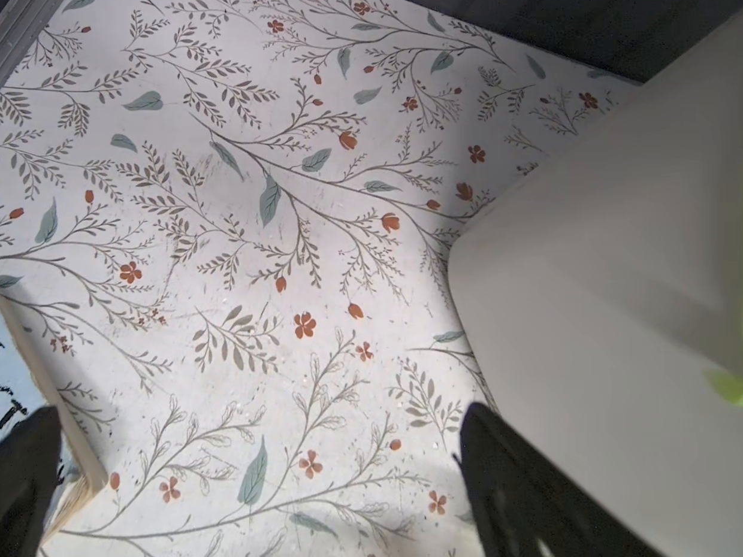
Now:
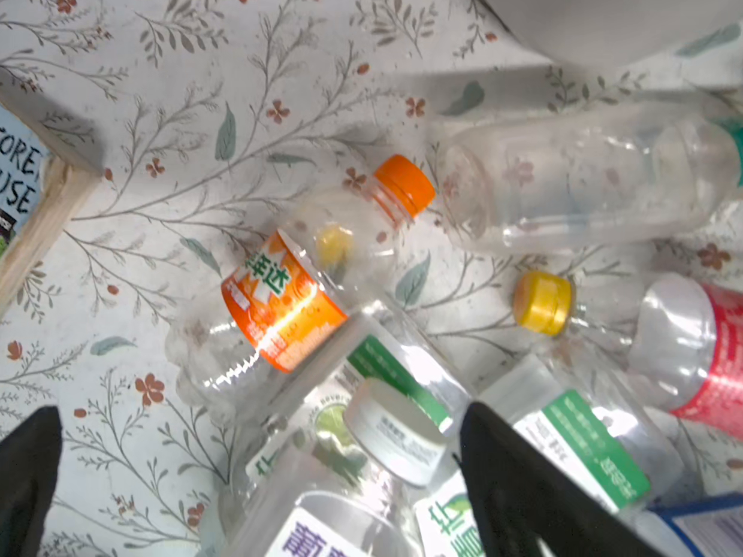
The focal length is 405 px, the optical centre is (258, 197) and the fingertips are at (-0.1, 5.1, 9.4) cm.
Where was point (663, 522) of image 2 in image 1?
out of view
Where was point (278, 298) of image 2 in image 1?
out of view
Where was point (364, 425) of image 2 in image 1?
out of view
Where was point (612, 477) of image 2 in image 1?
out of view
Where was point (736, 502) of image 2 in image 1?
out of view
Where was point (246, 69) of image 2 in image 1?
[289, 405]
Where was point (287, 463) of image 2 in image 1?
out of view
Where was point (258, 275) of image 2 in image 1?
out of view
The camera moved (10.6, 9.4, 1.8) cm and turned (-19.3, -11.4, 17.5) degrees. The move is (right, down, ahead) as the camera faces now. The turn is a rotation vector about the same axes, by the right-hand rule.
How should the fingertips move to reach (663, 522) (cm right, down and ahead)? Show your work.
Same point in image 1: out of view, so can't triangulate
Depth by eye ≈ 18.8 cm
Right of the camera ≈ 18.9 cm
Down from the camera ≈ 14.2 cm
Offset = (right, down, depth) - fingertips = (18.9, 14.2, 18.8) - (-0.1, 5.1, 9.4) = (19.0, 9.1, 9.4) cm
Would the fingertips close on that exact spot? no
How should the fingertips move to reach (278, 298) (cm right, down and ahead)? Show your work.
Same point in image 1: out of view, so can't triangulate
Depth by eye ≈ 19.1 cm
Right of the camera ≈ 0.9 cm
Down from the camera ≈ 4.5 cm
Offset = (right, down, depth) - fingertips = (0.9, 4.5, 19.1) - (-0.1, 5.1, 9.4) = (1.0, -0.6, 9.7) cm
Would the fingertips close on that exact spot? no
